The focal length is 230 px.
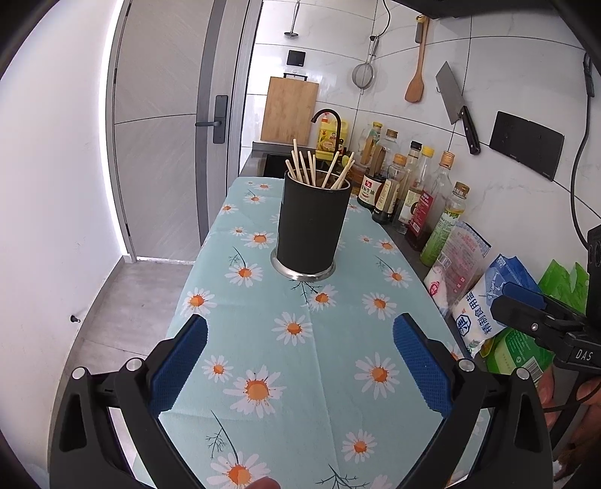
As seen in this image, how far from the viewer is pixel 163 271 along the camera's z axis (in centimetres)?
148.7

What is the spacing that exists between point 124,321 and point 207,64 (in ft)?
5.108

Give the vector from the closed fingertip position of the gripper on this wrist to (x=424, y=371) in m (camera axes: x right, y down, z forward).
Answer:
(0.049, 0.013, -0.056)

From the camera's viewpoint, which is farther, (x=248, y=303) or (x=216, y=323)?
(x=248, y=303)

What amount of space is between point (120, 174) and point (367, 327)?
1.623m

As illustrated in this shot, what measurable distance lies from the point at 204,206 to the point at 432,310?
1.360m

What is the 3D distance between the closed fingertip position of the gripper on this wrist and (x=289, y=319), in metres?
0.201

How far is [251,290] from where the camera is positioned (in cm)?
35.4

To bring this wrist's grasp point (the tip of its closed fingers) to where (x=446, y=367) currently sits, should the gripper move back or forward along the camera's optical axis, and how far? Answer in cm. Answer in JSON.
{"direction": "back", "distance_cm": 6.5}

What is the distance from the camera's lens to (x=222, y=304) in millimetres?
320

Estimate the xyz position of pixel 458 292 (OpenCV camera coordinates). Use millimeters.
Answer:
(275, 72, 338)

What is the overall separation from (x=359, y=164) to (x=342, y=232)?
12.85 inches

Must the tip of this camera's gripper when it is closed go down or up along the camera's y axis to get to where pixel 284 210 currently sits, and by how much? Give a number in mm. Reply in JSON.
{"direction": "up", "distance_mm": 98}

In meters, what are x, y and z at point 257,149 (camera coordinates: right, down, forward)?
(-0.239, -0.549, 1.144)

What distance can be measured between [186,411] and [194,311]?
0.147 m

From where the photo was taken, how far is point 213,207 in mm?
1365

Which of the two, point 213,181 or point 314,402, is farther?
point 213,181

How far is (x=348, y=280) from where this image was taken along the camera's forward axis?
40.9 centimetres

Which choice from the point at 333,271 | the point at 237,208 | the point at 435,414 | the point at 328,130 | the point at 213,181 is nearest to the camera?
the point at 435,414

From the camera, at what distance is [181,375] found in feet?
0.249

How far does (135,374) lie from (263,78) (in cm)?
128.6

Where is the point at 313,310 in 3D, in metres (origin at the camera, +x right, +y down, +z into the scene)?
(0.016, 0.087, 0.340)

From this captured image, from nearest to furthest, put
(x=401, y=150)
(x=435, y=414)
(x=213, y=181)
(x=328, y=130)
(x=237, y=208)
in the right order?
(x=435, y=414) < (x=237, y=208) < (x=401, y=150) < (x=328, y=130) < (x=213, y=181)

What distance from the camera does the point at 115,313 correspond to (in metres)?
1.100

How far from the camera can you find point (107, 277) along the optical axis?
48.46 inches

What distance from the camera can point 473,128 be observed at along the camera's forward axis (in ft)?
1.167

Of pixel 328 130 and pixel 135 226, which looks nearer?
pixel 328 130
